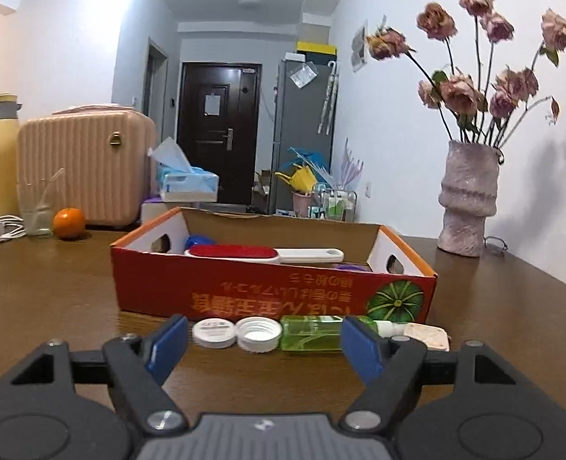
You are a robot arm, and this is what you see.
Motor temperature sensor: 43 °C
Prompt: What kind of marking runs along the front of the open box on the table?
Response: It has printed lettering that appears upside down, along with a round green striped picture.

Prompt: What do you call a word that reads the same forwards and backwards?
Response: A palindrome

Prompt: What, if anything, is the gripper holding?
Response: Nothing

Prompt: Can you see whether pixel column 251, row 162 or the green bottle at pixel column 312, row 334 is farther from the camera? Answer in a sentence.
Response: Measured from the camera, the farther of pixel column 251, row 162 and the green bottle at pixel column 312, row 334 is pixel column 251, row 162.

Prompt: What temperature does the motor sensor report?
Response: The motor sensor reports 43 °C.

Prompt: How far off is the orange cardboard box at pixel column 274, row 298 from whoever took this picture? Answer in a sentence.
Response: The camera sees the orange cardboard box at pixel column 274, row 298 at a depth of 12.0 in.

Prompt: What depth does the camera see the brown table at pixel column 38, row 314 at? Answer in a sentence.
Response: The brown table at pixel column 38, row 314 is at a depth of 10.9 in.

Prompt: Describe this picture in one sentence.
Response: A black gripper faces a brown table with an open red box, small white and green items, a pink suitcase and a vase of dried-looking flowers, with a dark door behind.

